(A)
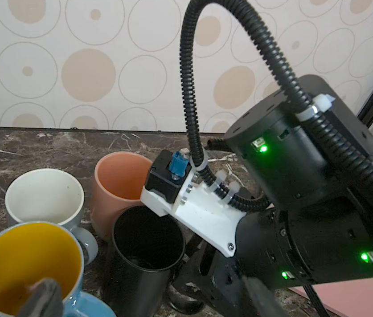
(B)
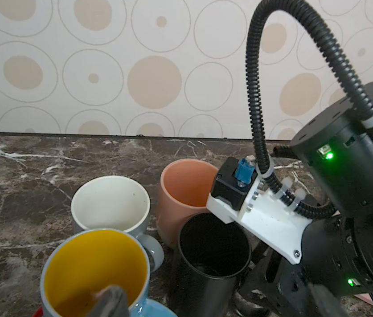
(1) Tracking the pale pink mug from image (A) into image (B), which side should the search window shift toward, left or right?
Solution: right
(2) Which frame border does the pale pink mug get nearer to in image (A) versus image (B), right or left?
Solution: left
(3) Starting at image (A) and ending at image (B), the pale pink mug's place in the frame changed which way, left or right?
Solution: right
